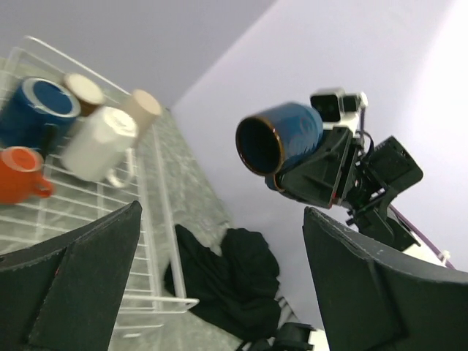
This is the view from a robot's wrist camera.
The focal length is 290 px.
How far off are the gripper fingertips from the white mug at x=104, y=140? [millimeters] -> Roughly 345 millimeters
State the lateral offset of the big blue mug at x=281, y=134 with respect to the gripper tips. [millimeters] -> Right by 49 millimeters
How much space is there between your fingertips and the orange cup? [millimeters] -> Roughly 319 millimeters
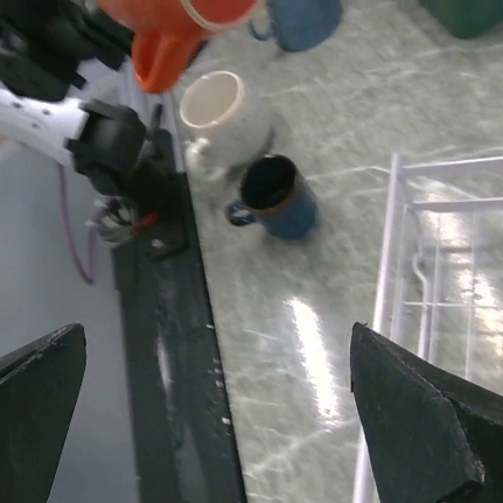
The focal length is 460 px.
How far off are the gripper fingertips from the big blue mug at x=294, y=203? [millimeters] -> Roughly 308 millimeters
How much space is there between your fingertips and the white mug at x=224, y=113? [millimeters] -> Roughly 447 millimeters
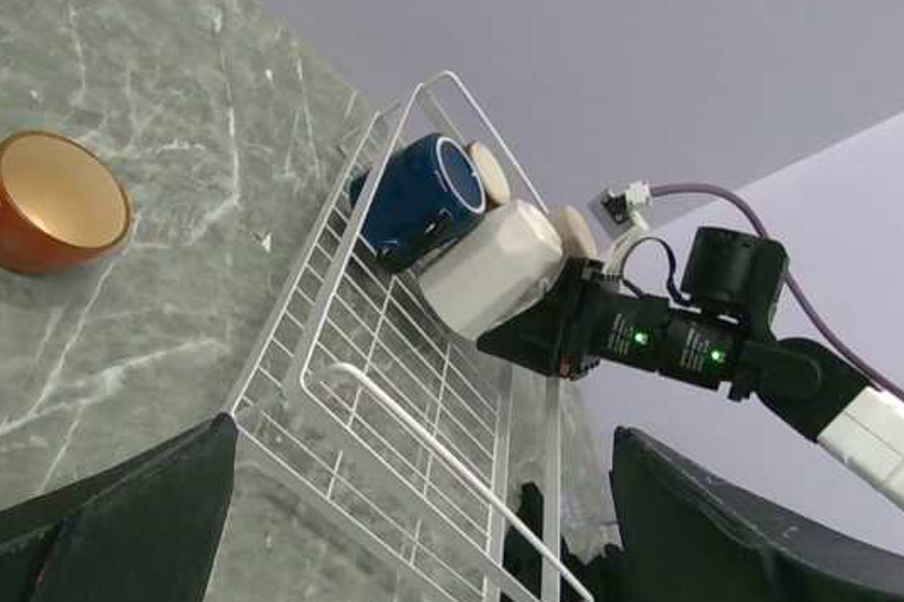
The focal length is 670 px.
How far off are the gripper fingertips from the small orange cup? [millimeters] -> Roughly 259 millimeters
How much space is there between your fingertips and the dark blue mug at x=429, y=194? [millimeters] -> Roughly 401 millimeters
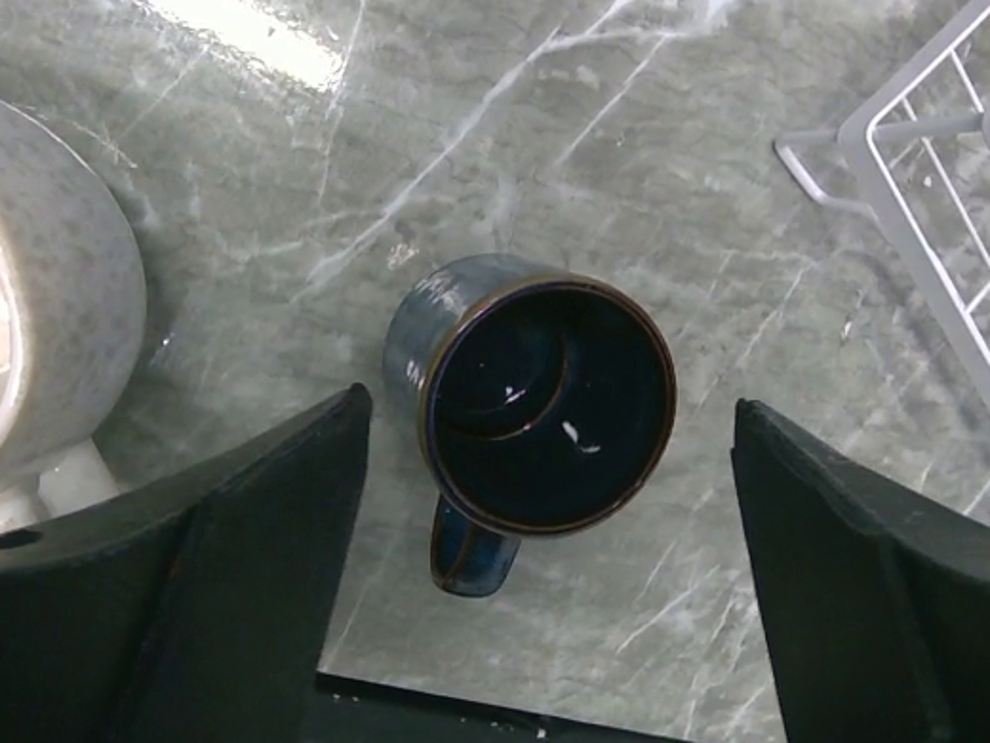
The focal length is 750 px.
How far off are the gripper fingertips from the glossy dark blue mug at x=530, y=374? [millimeters] -> Roughly 90 millimeters
How much space is there between your fingertips and the white mug at x=59, y=288? [millimeters] -> Roughly 93 millimeters
